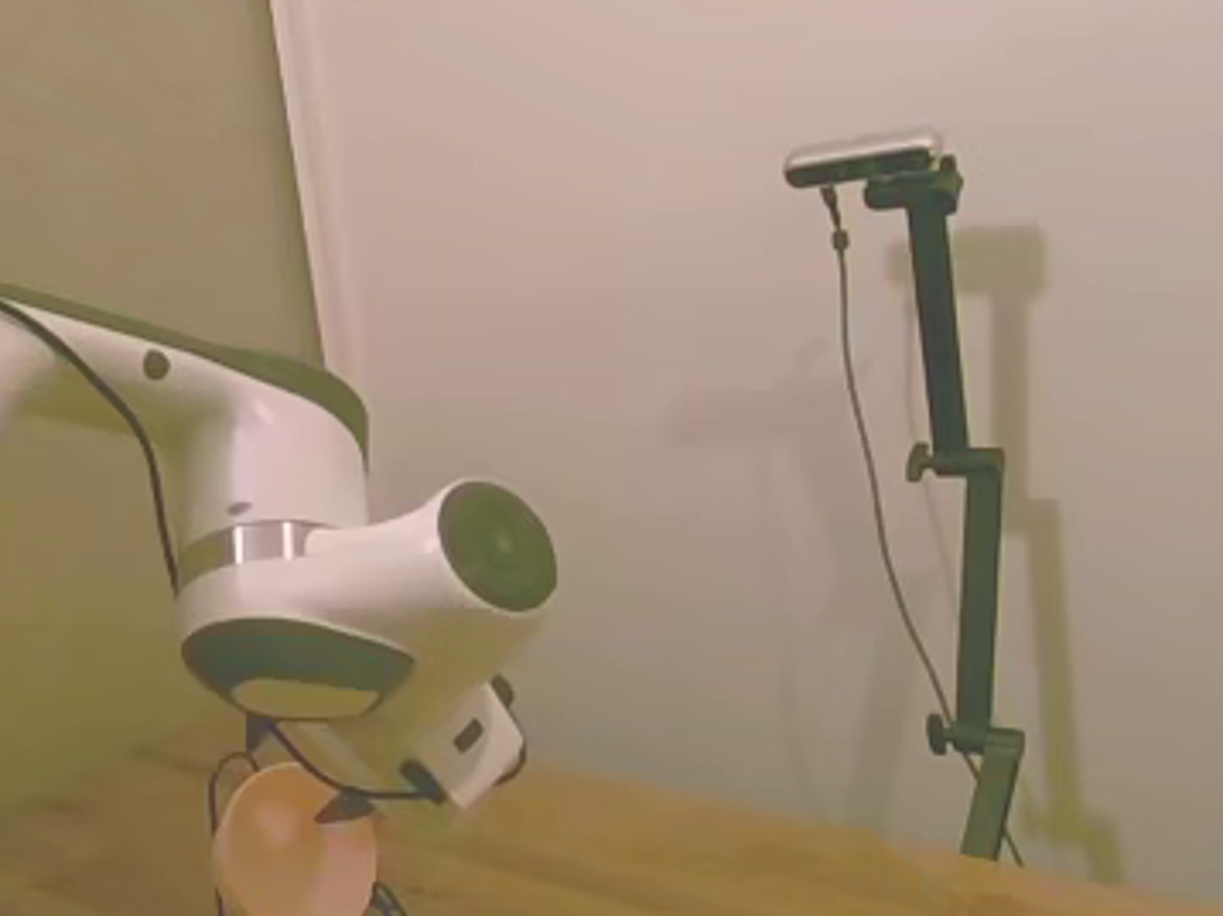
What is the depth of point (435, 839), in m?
0.78
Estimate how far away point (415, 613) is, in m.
0.61
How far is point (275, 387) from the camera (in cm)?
64.7
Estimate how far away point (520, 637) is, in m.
0.63
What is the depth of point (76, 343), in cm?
57.5
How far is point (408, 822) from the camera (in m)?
0.79
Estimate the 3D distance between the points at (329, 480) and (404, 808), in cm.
23.8
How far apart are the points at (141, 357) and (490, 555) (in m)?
0.18
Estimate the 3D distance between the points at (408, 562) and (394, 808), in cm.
24.0
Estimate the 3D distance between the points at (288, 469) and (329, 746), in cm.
23.1
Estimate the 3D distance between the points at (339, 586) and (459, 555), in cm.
5.6
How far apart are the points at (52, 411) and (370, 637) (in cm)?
17.8
